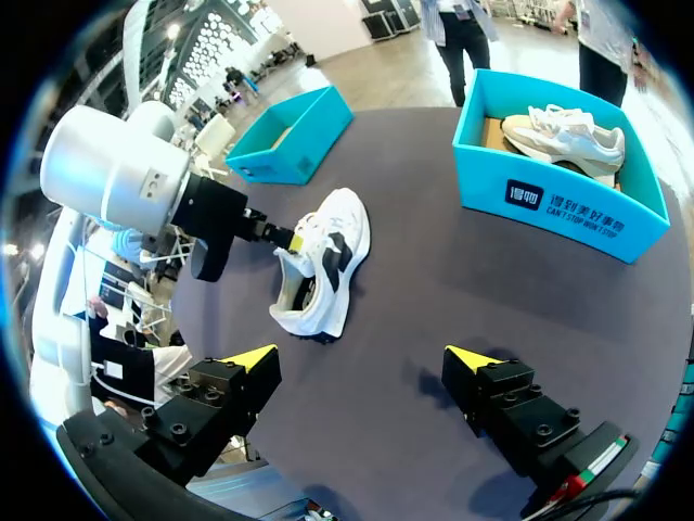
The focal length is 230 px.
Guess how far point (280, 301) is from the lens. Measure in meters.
~0.341 meters
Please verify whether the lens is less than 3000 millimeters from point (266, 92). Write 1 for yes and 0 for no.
0
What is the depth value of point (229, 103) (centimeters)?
~499.5 centimeters
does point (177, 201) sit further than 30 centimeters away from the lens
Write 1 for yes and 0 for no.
0
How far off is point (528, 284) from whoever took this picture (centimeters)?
~27.8 centimeters
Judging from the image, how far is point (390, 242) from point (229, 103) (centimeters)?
~817.8 centimeters
